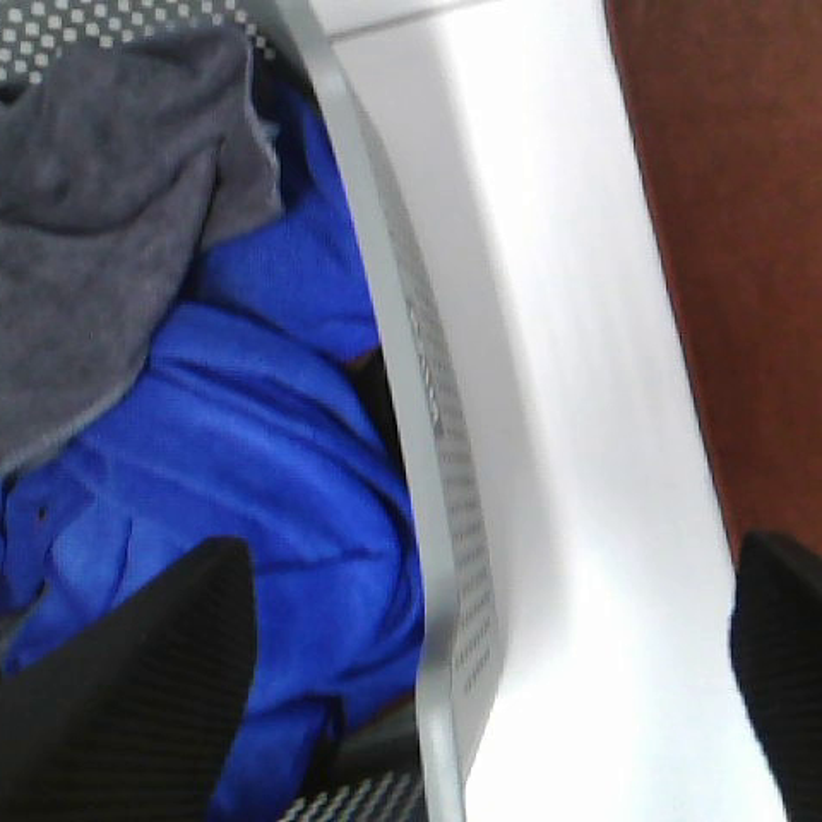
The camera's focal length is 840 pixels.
the dark grey cloth at pixel [76, 240] forward separation from the gripper tips along the approach axis: 26.7 cm.
forward fingertip travel left to the towel at pixel [256, 463]: 19.5 cm.
lateral correction for the towel at pixel [256, 463]: Left.
the dark grey cloth at pixel [76, 240] lateral offset from jaws: Left by 17.7 cm.
